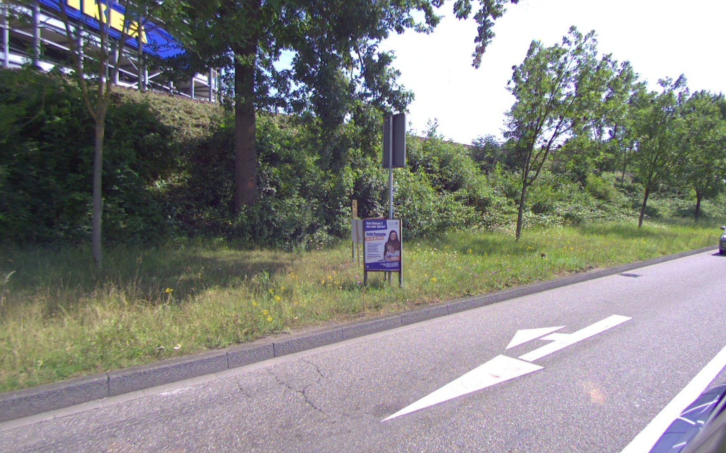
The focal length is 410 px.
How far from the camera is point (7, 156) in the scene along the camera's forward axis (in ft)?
31.0

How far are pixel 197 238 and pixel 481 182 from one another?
46.1ft

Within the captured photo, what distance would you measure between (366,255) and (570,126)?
1153cm

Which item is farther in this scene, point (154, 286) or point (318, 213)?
point (318, 213)

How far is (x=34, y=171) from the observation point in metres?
9.45

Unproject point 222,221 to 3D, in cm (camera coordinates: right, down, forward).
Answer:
(-408, -13, 1197)

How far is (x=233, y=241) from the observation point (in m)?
11.1

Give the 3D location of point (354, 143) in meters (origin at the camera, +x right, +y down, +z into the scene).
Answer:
(-0.18, -1.70, 8.68)

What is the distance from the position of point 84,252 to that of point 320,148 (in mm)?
5013

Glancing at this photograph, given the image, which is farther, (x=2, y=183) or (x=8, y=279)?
(x=2, y=183)

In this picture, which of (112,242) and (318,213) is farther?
(318,213)

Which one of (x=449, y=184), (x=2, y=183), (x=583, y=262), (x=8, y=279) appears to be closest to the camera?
(x=8, y=279)

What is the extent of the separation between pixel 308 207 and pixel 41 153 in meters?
6.88

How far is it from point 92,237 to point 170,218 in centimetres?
298

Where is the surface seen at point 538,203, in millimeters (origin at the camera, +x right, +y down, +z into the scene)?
(9372, -1193, 22138)

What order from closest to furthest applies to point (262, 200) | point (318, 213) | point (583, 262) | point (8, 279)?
point (8, 279) < point (583, 262) < point (262, 200) < point (318, 213)

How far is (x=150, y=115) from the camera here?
16899 mm

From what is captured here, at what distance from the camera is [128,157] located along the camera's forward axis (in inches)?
447

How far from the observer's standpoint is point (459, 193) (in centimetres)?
1906

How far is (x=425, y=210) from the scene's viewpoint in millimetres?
16093

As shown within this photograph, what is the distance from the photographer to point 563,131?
1537 cm

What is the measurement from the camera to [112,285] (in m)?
6.49

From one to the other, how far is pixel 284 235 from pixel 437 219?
7020 millimetres
